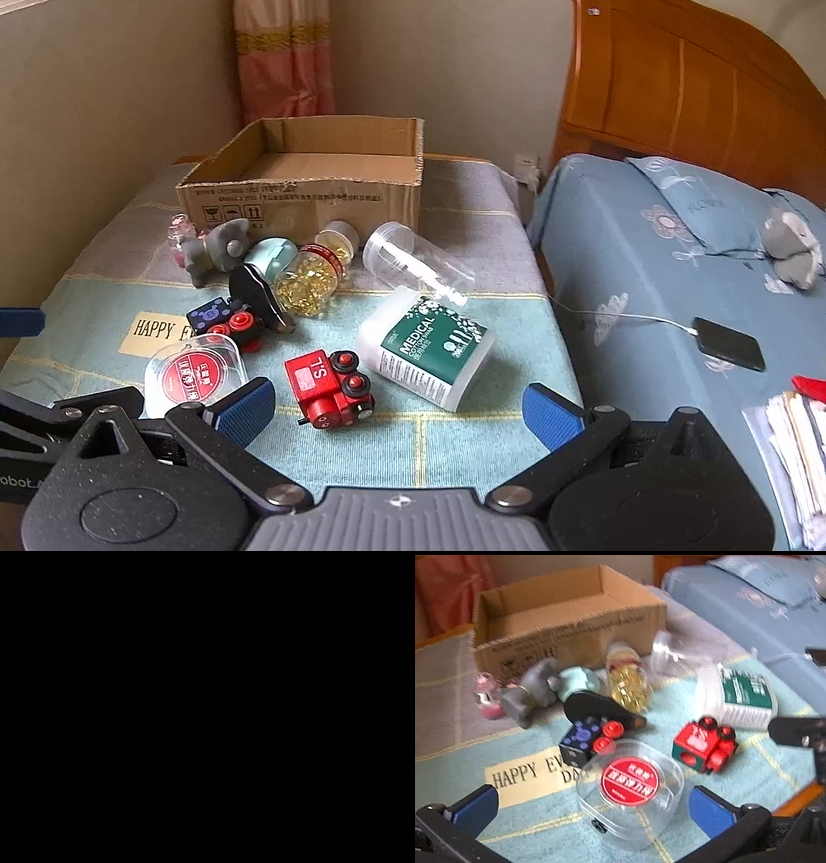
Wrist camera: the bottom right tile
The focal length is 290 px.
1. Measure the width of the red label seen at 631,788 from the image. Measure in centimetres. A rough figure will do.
4 cm or so.
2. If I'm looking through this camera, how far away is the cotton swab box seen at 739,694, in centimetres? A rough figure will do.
I'd estimate 26 cm.
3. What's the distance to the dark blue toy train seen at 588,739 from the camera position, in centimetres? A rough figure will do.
I'd estimate 26 cm.
